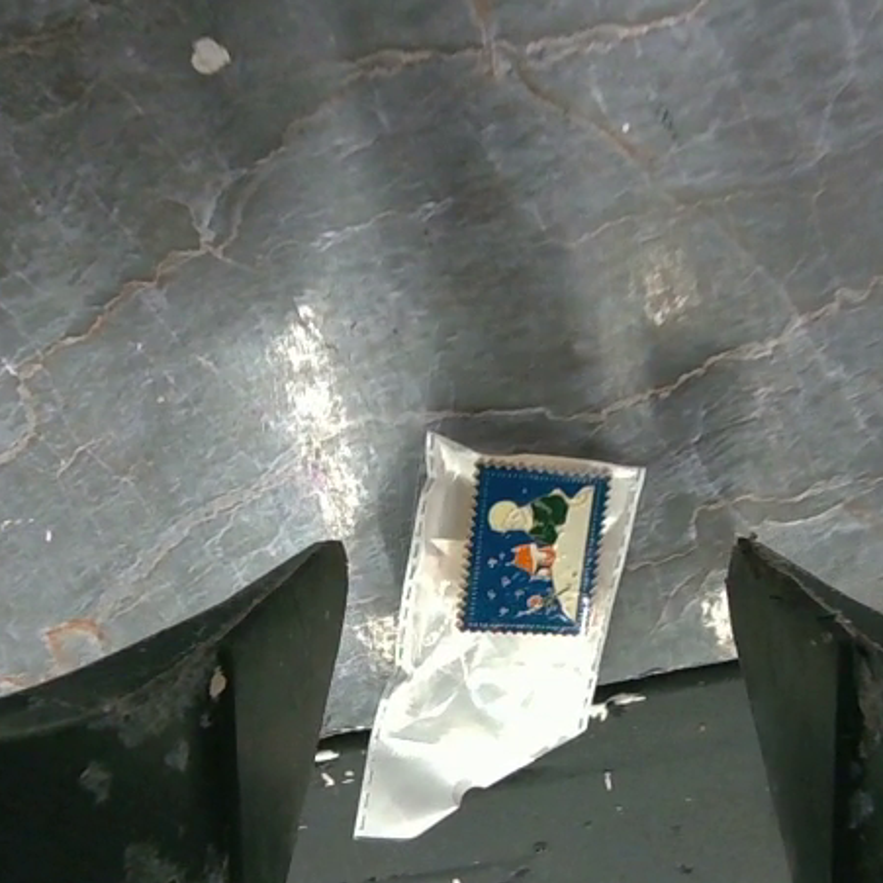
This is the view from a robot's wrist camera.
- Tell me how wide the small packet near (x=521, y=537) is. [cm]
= 4.6
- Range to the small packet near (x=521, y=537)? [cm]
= 16.5
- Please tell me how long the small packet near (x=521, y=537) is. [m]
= 0.080
